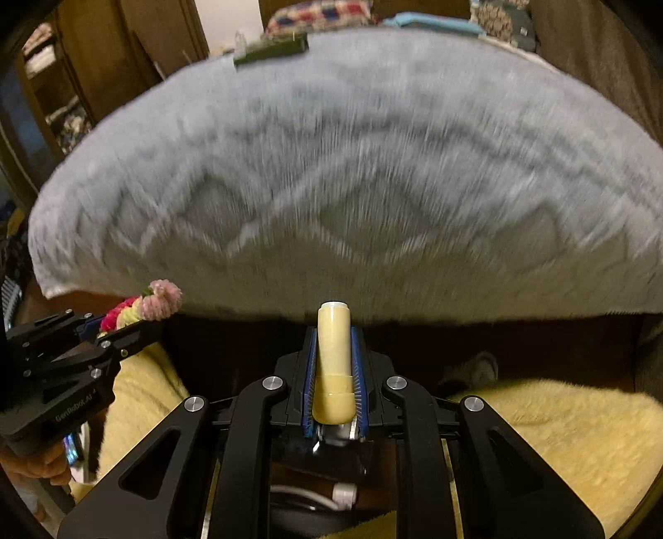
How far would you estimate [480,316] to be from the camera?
0.163 metres

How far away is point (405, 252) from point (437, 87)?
0.330 ft

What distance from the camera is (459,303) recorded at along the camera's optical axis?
154 millimetres

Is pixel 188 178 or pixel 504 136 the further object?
pixel 188 178

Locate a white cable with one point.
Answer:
(344, 495)

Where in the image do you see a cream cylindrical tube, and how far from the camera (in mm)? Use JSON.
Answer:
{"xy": [333, 360], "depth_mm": 100}

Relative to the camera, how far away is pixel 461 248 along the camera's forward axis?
12.0 centimetres

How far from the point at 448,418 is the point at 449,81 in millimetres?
174

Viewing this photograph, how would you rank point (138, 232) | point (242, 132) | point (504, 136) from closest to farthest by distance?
point (504, 136) → point (242, 132) → point (138, 232)

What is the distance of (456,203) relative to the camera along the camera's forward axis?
109 millimetres

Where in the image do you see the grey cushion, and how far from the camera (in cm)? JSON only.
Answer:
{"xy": [352, 174], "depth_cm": 11.6}

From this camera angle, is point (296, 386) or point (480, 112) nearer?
point (296, 386)

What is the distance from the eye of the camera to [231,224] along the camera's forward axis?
142 mm

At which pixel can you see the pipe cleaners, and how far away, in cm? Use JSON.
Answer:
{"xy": [159, 300], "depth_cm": 13.6}

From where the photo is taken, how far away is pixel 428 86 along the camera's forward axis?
0.359 feet

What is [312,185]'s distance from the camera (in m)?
0.122

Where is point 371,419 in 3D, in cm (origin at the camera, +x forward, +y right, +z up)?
(6.5, 1.2, -4.2)

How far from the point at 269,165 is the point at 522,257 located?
147mm

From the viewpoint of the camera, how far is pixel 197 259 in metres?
0.166

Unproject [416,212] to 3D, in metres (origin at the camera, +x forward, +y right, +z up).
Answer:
(0.117, 0.042, 0.029)

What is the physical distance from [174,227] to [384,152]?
141 mm
